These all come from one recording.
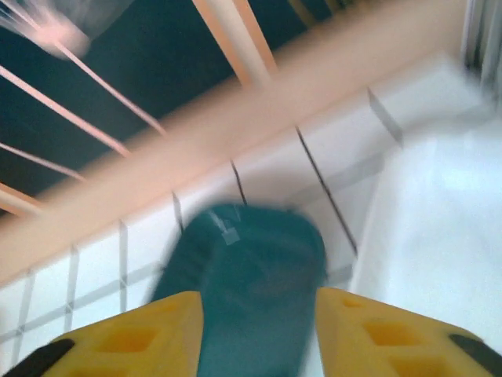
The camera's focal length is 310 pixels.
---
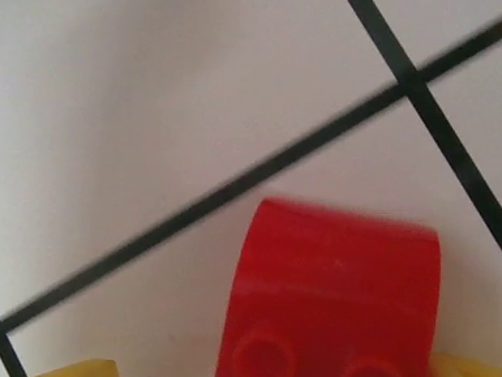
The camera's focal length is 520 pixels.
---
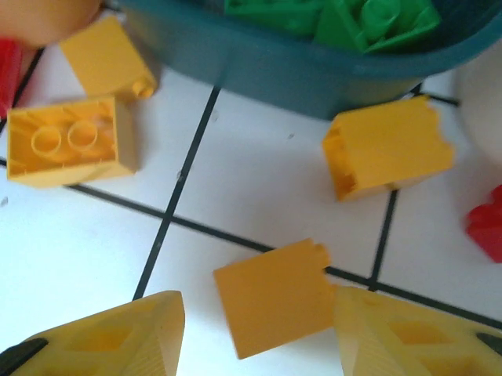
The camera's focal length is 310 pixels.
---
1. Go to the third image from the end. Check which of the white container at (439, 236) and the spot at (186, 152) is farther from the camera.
The spot at (186, 152)
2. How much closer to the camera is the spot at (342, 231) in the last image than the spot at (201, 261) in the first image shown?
22 cm
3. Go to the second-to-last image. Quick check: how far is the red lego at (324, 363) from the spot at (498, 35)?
7 cm
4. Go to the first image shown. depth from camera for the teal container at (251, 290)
34 cm
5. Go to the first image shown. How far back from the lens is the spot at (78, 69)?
29 cm
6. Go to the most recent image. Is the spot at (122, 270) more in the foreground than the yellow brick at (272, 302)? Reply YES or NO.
NO
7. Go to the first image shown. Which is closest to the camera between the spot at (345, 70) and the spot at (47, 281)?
The spot at (345, 70)
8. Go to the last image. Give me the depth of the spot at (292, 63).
10 cm
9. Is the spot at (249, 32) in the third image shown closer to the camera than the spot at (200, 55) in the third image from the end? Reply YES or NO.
YES
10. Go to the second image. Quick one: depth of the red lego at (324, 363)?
8 cm
